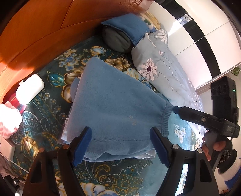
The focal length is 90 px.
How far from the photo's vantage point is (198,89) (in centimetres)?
173.8

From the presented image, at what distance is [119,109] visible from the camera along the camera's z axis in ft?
0.53

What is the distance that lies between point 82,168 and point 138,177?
0.22m

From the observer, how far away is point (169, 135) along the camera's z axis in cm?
49.1

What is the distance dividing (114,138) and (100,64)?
0.425 feet

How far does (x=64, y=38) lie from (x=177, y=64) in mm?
1427

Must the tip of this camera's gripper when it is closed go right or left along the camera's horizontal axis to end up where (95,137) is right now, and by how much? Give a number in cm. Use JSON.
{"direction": "left", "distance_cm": 3.5}

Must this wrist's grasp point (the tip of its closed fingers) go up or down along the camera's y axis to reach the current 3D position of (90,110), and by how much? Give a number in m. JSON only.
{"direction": "up", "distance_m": 0.024}

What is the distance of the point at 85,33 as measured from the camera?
32.8 cm

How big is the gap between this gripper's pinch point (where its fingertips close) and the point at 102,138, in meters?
0.03

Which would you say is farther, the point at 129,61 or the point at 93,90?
the point at 129,61

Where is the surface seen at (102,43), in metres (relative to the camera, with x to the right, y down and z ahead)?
(-0.097, -0.321, 0.420)

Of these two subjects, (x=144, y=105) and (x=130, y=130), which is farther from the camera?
(x=144, y=105)

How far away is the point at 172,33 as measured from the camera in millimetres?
1112

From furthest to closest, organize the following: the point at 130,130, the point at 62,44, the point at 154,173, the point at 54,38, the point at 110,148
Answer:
the point at 154,173
the point at 62,44
the point at 54,38
the point at 130,130
the point at 110,148

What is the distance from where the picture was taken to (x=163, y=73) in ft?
1.89

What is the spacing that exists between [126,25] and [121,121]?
1.534ft

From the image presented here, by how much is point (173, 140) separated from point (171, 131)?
0.225ft

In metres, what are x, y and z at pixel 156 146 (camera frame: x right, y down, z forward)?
(0.039, 0.047, 0.088)

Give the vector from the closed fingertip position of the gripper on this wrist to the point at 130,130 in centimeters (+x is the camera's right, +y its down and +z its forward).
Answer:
(1.8, 1.1, 2.6)

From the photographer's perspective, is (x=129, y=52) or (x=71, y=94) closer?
(x=71, y=94)

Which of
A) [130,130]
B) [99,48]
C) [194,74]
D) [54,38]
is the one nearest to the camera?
[130,130]

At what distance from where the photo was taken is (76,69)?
0.955 feet

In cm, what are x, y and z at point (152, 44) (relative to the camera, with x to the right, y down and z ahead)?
(19.4, -35.2, 45.4)

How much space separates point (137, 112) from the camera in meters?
0.18

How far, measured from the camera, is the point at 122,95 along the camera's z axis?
17.1cm

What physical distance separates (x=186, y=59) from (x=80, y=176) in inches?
86.17
